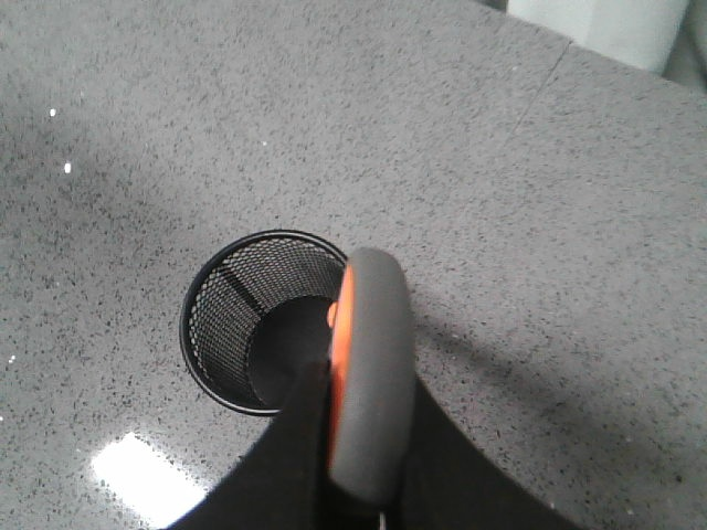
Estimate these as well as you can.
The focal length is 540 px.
[request] Determine the distance from point (348, 141) to point (509, 322). I need it in millimeters. Leave out the unit.
[reply] 174
[request] What's the range from the camera to point (291, 463), in millimeters? Leave out the unit.
[reply] 76
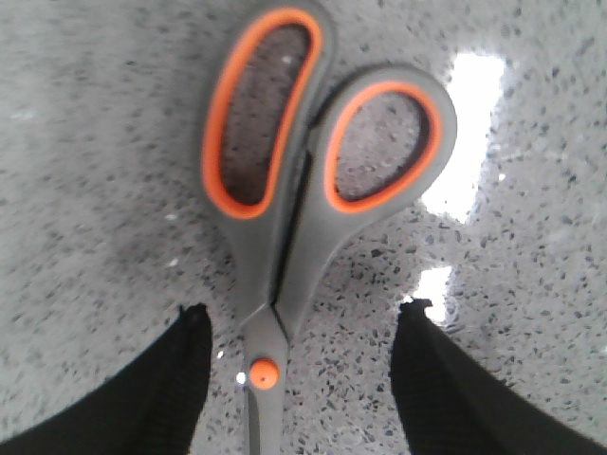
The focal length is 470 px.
[request] Determine the distance from point (496, 242) to point (58, 18). I need it in millimeters. Leave out the unit.
[reply] 162
[request] What's the range from the camera to point (7, 171), in millimeters? Leave out the unit.
[reply] 166
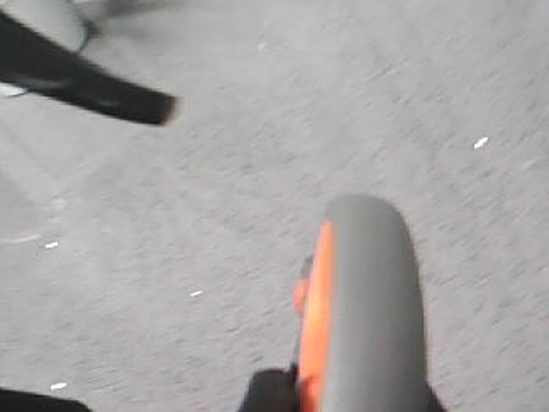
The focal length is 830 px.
[request] Determine the distance from point (144, 116) to point (231, 217). I need it in millimeters. Leave out the unit.
[reply] 436
[request] What's the range from the camera to point (105, 392), in millimeters? Leave out the unit.
[reply] 571
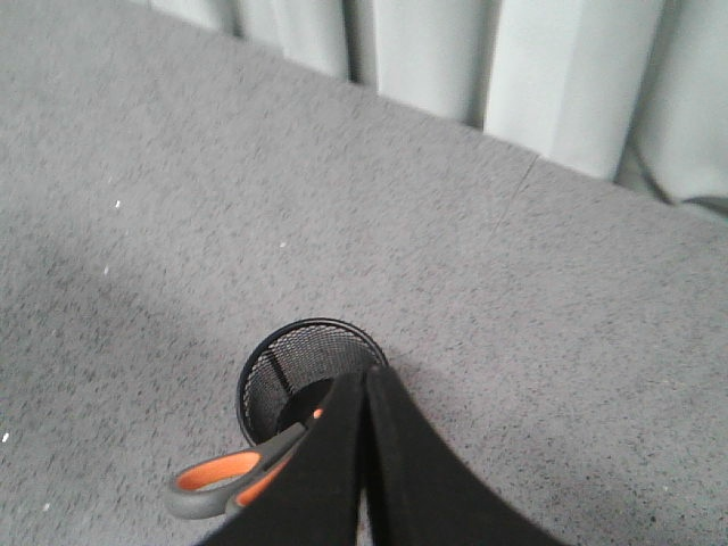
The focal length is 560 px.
[request] Determine the distance from point (65, 198) to point (439, 238). I need it in millimeters. Leave out the unit.
[reply] 346
[request] What's the range from the camera to point (651, 109), in millimeters? Leave out the unit.
[reply] 482
